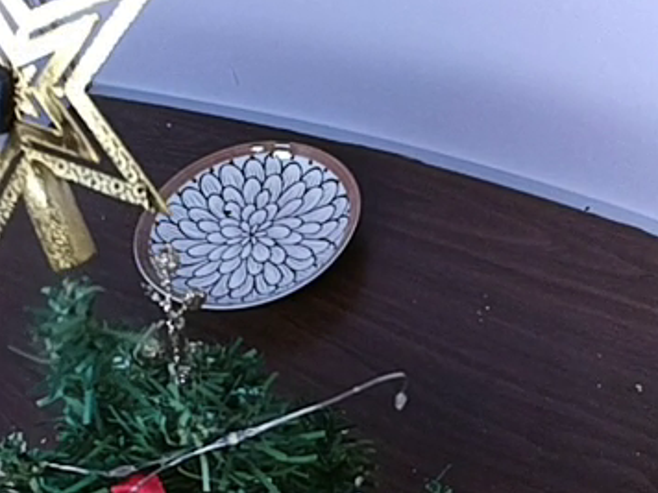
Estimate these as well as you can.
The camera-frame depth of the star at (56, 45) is 12.3 cm.
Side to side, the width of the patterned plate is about 20.5 cm.
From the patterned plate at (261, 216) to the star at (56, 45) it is 46.0 cm.
